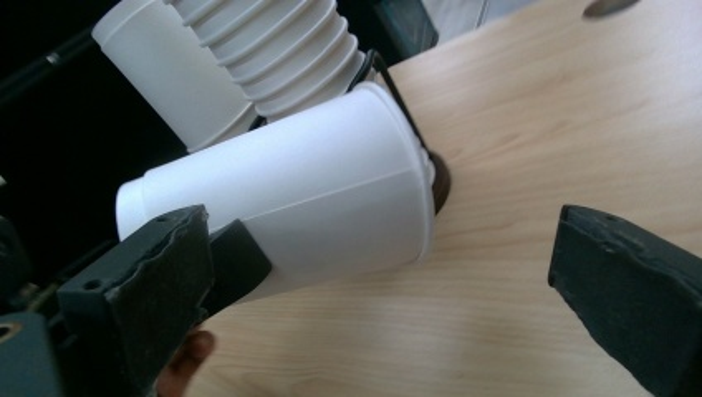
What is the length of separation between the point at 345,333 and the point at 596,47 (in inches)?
12.92

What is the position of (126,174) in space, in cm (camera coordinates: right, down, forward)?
(-65.3, -6.9, 104.8)

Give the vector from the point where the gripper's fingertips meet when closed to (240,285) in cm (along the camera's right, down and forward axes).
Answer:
(-4.6, 2.4, 1.2)

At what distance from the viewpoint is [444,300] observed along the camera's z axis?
236 mm

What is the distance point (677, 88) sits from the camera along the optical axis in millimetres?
241

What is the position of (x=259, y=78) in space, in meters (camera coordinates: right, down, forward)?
(-0.056, -0.073, 0.220)

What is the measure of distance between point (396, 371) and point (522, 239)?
0.116 meters

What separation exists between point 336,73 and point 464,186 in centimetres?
14.2

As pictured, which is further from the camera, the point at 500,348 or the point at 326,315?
the point at 326,315

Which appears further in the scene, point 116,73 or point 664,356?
point 116,73

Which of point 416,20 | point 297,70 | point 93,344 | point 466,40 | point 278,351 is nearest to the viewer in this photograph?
point 93,344

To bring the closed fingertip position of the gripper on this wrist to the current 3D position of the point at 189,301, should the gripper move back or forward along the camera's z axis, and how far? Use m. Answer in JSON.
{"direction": "back", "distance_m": 0.037}

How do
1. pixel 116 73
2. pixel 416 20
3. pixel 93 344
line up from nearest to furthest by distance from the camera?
pixel 93 344, pixel 116 73, pixel 416 20

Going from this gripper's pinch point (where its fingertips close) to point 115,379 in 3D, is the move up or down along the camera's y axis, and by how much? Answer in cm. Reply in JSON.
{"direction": "down", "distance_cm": 2.2}

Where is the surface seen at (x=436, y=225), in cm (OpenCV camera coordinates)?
(6.9, 2.2, 28.6)

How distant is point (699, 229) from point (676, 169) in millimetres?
43

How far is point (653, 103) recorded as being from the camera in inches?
9.61

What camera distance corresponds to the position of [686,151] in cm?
21.0

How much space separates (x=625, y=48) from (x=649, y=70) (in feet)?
0.137

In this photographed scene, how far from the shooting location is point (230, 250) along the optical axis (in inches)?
4.72

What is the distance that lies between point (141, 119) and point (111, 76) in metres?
0.139

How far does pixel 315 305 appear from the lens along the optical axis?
30.4 centimetres

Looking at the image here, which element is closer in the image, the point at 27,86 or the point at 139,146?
the point at 27,86

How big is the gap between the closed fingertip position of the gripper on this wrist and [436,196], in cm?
19.1

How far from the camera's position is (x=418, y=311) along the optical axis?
242 millimetres

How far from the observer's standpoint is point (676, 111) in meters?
0.230

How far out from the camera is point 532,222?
23.7 cm
